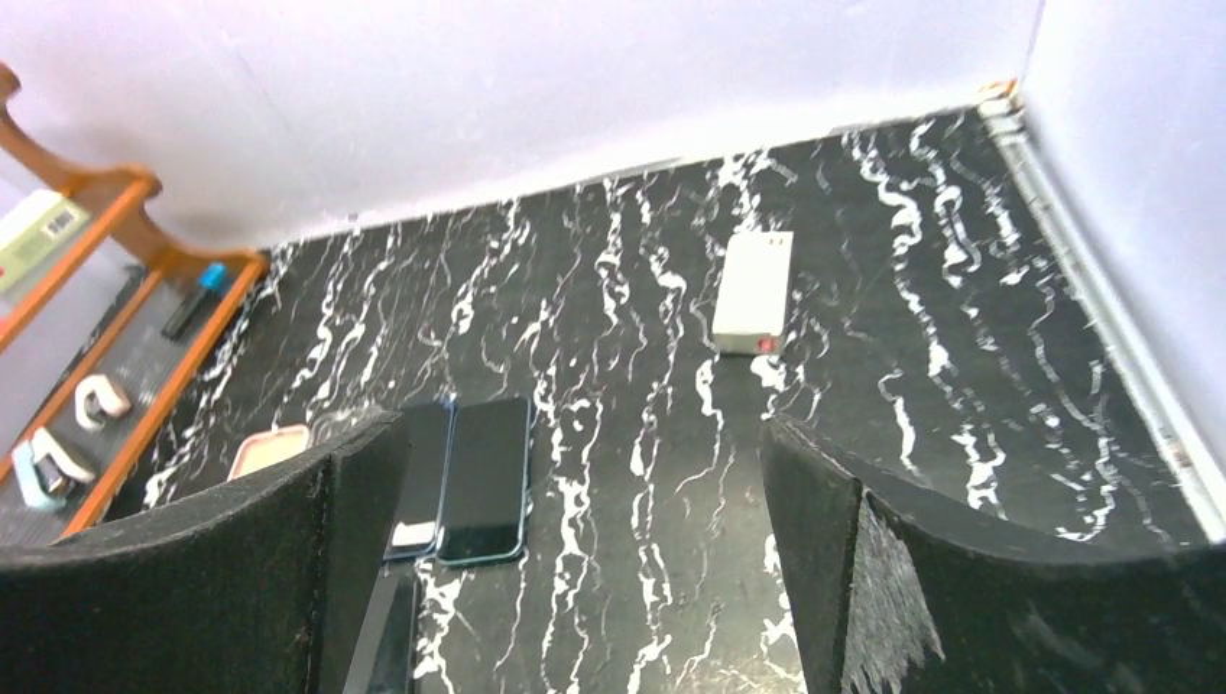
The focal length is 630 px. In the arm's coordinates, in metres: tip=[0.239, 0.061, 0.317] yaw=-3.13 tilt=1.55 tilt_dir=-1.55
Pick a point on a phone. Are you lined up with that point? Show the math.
Phone: at (487, 469)
Going straight down, the gripper lands at: (742, 686)
Gap right in the image: about -0.187 m
Gap up in the image: about 0.175 m
Image right, in the arm's axes = (cos(yaw), sin(yaw)) = (cos(-3.13), sin(-3.13)) = (-1.000, -0.012)
Image up, in the arm's axes = (-sin(yaw), cos(yaw)) = (0.012, -1.000)
Move = gap right * image right + gap up * image up = -0.187 * (-1.000, -0.012) + 0.175 * (0.012, -1.000) = (0.189, -0.173) m
Target = tip + move = (0.239, 0.061) + (0.189, -0.173) = (0.428, -0.112) m
Length of the move = sqrt(0.189^2 + (-0.173)^2) = 0.256 m
Lined up (within 0.02 m)? 0.256 >= 0.02, so no
